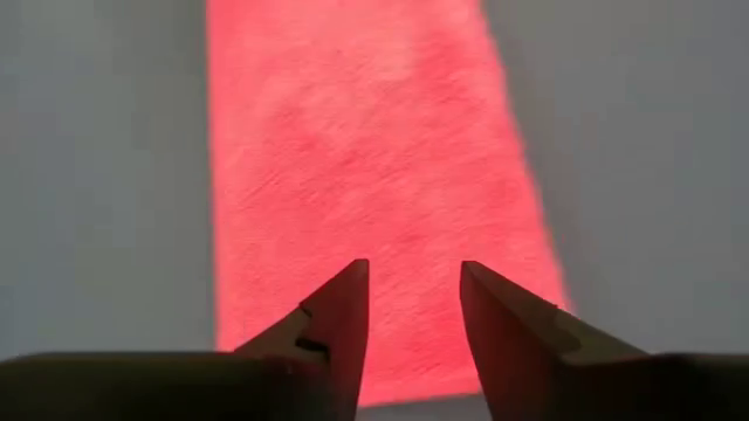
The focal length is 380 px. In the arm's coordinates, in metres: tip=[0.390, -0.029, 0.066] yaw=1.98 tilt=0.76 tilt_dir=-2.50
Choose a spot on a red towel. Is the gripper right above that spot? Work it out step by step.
Red towel: at (375, 176)
Spot straight below the gripper: (433, 309)
Offset right in the picture ≈ -0.028 m
Offset up in the picture ≈ 0.071 m
Picture right, in the arm's axes = (cos(yaw), sin(yaw)) = (cos(1.98), sin(1.98)) = (-0.398, 0.917)
Picture up, in the arm's axes = (-sin(yaw), cos(yaw)) = (-0.917, -0.398)
Move = offset right * picture right + offset up * picture up = -0.028 * (-0.398, 0.917) + 0.071 * (-0.917, -0.398) = (-0.054, -0.054) m
New position = tip + move = (0.390, -0.029) + (-0.054, -0.054) = (0.336, -0.083) m
Length of the move = sqrt((-0.054)^2 + (-0.054)^2) = 0.076 m
Lined up (within 0.02 m)? 0.076 >= 0.02, so no
